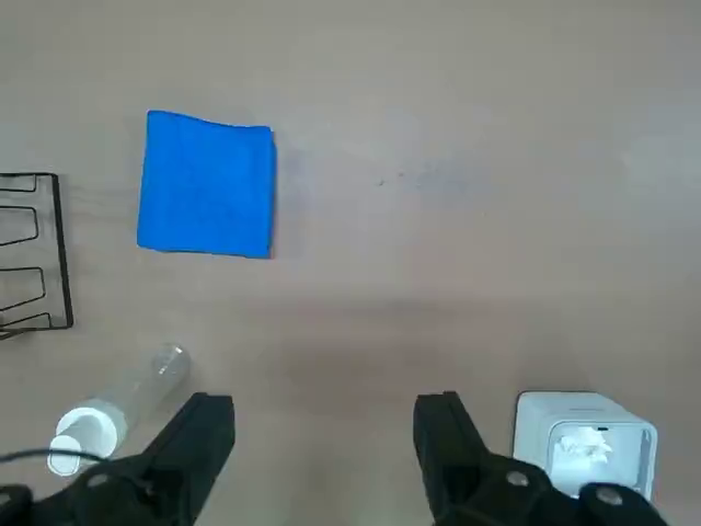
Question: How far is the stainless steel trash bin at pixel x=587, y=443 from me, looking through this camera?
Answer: Maybe 67.2 centimetres.

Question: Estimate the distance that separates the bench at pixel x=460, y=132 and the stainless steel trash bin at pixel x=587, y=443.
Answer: I get 53.0 centimetres.

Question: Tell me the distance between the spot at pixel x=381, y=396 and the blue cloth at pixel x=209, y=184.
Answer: About 41.0 centimetres, straight-line.

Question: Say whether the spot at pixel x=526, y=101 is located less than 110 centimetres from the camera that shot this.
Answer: Yep

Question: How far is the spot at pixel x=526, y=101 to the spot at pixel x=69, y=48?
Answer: 65.9 centimetres or so.

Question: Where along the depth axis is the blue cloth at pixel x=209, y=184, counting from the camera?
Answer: It's 60.0 centimetres away.

